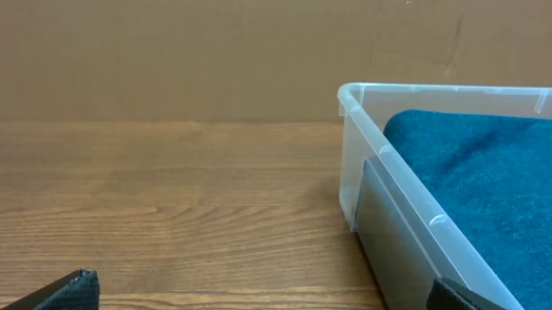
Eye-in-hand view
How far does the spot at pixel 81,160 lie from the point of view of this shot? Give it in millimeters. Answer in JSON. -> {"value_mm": 471}
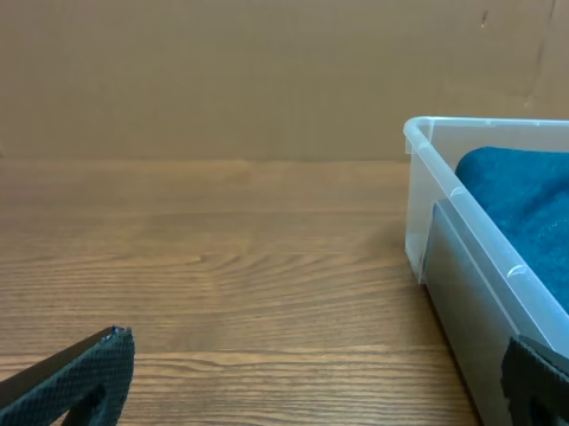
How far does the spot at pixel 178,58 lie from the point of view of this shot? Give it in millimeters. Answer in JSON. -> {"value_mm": 554}
